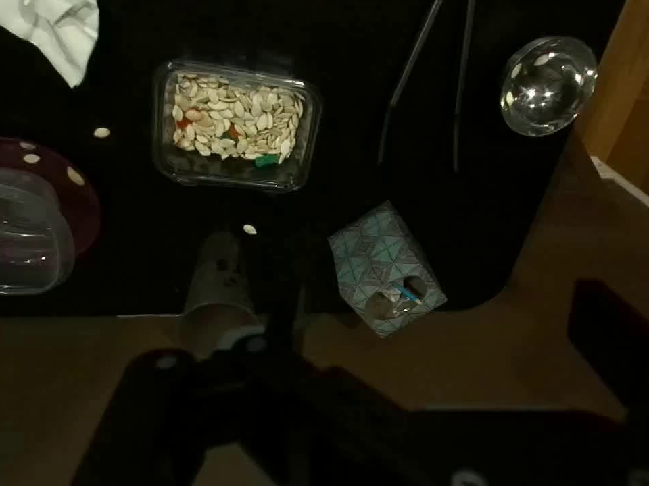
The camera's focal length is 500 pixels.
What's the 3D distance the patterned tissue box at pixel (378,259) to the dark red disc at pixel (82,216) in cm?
39.8 centimeters

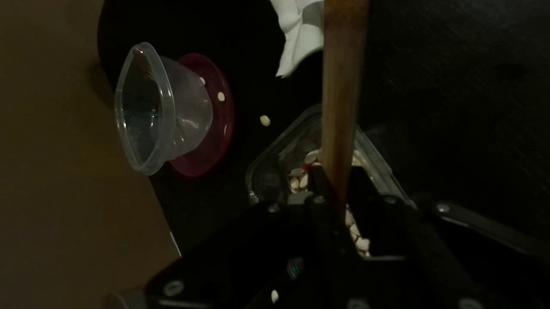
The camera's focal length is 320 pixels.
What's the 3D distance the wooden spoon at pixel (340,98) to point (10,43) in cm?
73.3 centimeters

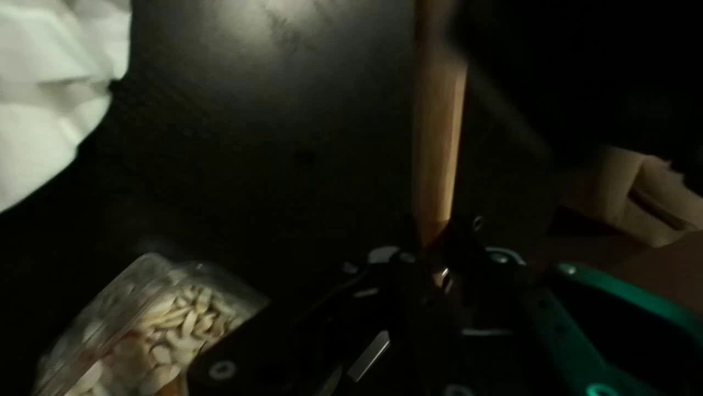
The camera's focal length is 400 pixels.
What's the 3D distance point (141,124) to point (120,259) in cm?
8.5 centimeters

